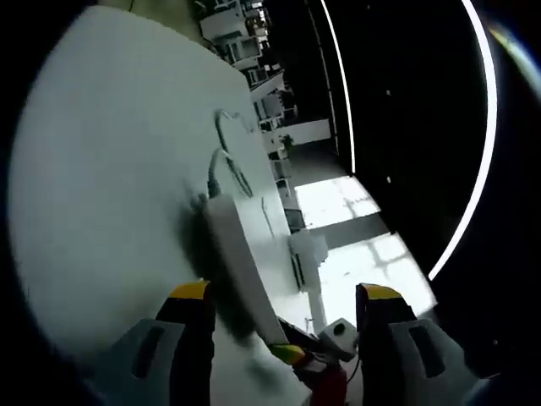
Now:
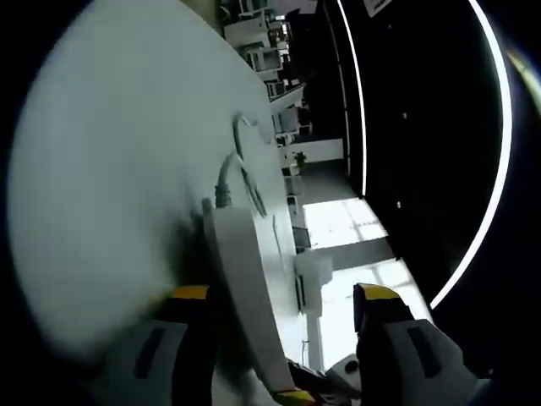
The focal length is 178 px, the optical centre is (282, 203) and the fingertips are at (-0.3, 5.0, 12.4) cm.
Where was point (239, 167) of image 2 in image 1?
[224, 157]
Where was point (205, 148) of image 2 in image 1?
[195, 144]
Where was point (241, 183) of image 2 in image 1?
[227, 172]
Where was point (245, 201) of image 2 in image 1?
[232, 187]
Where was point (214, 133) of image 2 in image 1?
[200, 131]
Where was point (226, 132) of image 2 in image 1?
[210, 128]
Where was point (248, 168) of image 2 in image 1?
[233, 156]
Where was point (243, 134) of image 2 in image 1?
[225, 127]
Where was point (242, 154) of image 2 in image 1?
[225, 145]
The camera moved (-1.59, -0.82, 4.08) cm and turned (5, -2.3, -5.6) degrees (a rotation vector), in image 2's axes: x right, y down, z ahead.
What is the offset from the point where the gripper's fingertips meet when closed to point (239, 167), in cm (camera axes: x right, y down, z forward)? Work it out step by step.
Same point in image 1: (224, 157)
Lens distortion: small
Corrected for the turn = (224, 157) rotated by (-5, 2.3, 5.6) degrees = (237, 169)
Parallax in x = 237 − 239 = -2 px, too small to triangulate
Estimated depth ≈ 25.8 cm
Right of the camera ≈ -6.4 cm
Down from the camera ≈ -5.5 cm
From the fingertips = (right, down, depth) − fingertips = (-6.4, -5.5, 25.8) − (-0.3, 5.0, 12.4) = (-6.1, -10.5, 13.4) cm
Between the fingers? no
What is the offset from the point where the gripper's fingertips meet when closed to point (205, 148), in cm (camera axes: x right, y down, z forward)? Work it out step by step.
Same point in image 1: (195, 144)
Lens distortion: too large to triangulate
Estimated depth ≈ 15.3 cm
Right of the camera ≈ -7.3 cm
Down from the camera ≈ -5.2 cm
From the fingertips = (right, down, depth) − fingertips = (-7.3, -5.2, 15.3) − (-0.3, 5.0, 12.4) = (-7.0, -10.2, 2.9) cm
Between the fingers? no
